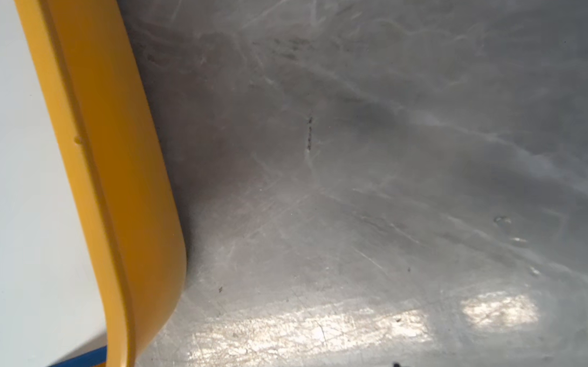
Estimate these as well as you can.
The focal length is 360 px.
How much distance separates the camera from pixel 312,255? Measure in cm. 16.7
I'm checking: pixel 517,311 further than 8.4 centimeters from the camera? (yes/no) Yes.
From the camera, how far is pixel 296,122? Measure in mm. 160
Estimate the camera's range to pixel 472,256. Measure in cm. 15.3
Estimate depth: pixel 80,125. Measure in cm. 10.6
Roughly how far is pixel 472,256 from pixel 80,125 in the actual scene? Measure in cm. 15.1
